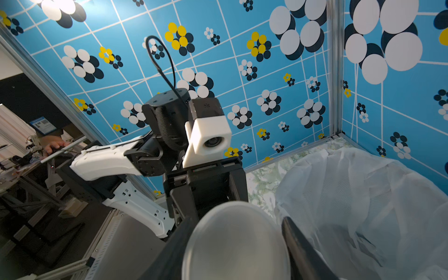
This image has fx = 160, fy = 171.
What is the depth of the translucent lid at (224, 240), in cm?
7.8
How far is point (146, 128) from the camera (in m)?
0.66
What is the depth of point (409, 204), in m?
0.27
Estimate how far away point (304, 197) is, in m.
0.37
